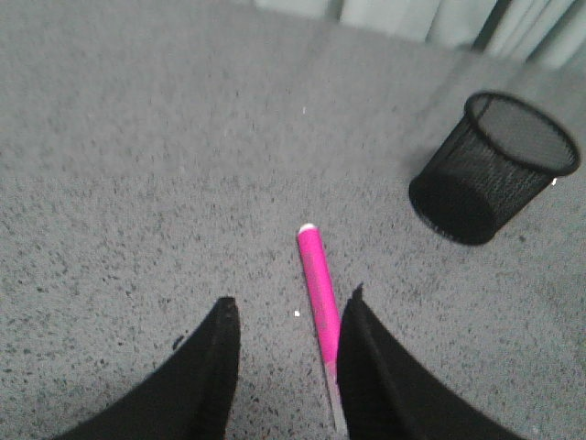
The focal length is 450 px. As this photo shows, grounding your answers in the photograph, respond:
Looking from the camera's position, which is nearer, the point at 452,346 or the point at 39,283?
the point at 39,283

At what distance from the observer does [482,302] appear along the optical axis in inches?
13.02

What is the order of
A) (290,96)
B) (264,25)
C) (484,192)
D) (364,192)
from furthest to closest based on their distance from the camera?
(264,25)
(290,96)
(364,192)
(484,192)

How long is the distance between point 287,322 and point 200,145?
5.98 inches

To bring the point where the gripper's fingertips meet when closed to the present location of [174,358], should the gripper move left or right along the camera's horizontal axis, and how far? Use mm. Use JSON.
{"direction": "left", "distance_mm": 21}

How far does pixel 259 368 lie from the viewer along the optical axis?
255 mm

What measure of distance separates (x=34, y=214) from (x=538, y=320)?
35.1 cm

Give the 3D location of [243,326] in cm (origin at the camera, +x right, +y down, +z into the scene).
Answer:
(-3.0, 7.4, 26.7)

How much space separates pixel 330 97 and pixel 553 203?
0.234 m

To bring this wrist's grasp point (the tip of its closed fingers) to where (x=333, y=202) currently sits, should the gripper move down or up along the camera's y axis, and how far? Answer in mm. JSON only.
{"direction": "up", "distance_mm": 33}

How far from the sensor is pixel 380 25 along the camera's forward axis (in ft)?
1.873

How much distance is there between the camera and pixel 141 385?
0.073m

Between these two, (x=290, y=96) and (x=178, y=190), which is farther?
(x=290, y=96)

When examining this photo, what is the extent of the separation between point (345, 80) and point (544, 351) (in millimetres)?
297

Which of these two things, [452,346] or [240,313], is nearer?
[240,313]

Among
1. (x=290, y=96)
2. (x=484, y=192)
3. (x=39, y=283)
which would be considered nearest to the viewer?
(x=39, y=283)

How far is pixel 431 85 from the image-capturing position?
1.657 ft

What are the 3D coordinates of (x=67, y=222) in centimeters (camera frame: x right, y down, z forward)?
(-13.7, 1.2, 27.5)

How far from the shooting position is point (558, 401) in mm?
298

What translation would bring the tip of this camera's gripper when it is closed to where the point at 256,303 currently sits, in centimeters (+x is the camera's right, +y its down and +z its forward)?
(-2.2, 3.0, 16.2)

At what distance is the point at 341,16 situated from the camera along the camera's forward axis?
551 millimetres

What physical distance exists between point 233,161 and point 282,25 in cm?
22.6

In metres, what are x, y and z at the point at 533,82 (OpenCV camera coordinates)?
(0.310, -0.154, 0.589)

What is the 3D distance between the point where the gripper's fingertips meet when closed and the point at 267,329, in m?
0.161

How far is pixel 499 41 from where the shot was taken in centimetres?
65.5

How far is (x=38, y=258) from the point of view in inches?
10.10

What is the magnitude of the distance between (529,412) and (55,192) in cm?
32.9
